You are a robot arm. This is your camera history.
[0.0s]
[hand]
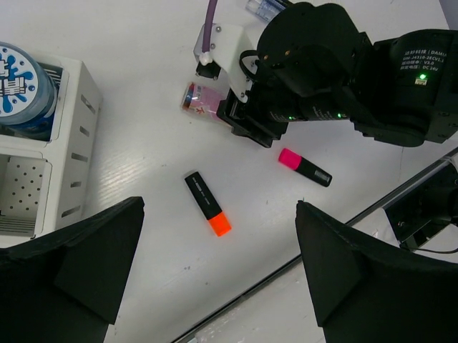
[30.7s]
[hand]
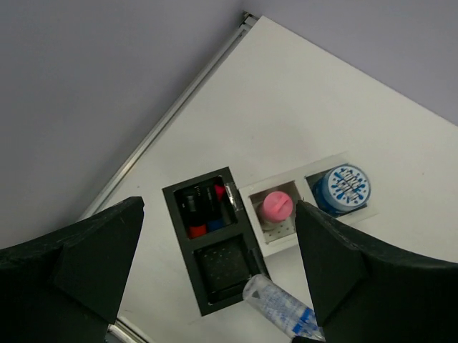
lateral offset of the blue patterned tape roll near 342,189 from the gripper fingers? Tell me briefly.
From here, 16.2 cm right.
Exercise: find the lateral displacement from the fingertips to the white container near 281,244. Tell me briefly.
Just about 8.0 cm right.
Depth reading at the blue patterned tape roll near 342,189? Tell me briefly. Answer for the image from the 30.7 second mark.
About 38.9 cm.
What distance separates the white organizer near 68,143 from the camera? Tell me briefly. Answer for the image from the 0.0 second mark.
Close to 27.0 cm.
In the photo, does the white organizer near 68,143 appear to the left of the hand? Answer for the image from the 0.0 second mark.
yes
